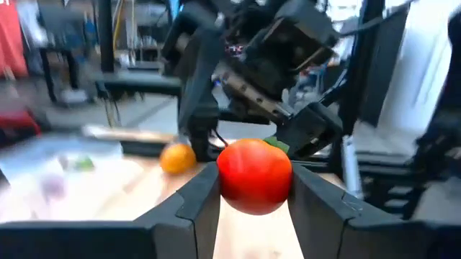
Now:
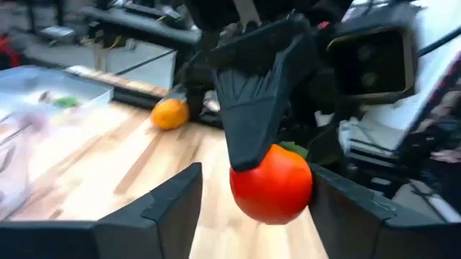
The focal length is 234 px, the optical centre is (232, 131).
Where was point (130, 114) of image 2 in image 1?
[142, 163]
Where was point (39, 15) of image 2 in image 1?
[56, 84]
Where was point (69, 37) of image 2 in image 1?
[83, 99]
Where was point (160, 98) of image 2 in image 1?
[166, 144]
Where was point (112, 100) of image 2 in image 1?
[124, 154]
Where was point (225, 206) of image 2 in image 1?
[241, 240]
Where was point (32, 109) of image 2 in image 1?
[53, 176]
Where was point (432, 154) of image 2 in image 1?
[445, 153]
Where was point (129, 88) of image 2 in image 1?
[138, 140]
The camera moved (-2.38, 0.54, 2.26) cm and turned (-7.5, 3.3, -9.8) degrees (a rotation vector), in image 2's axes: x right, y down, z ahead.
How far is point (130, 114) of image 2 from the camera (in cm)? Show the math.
Match in image 1: (142, 163)
Lens distortion: small
Corrected for the turn = (142, 163) rotated by (7.5, -3.3, 9.8) degrees = (125, 116)
Shift in x = 125 - 130 = -5 px, too small to triangulate
Depth ≈ 55.7 cm
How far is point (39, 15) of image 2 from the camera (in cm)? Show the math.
Match in image 1: (56, 84)
Lens distortion: small
Corrected for the turn = (56, 84) rotated by (7.5, -3.3, 9.8) degrees = (40, 14)
Shift in x = 40 - 39 = 1 px, too small to triangulate
Depth ≈ 363.9 cm
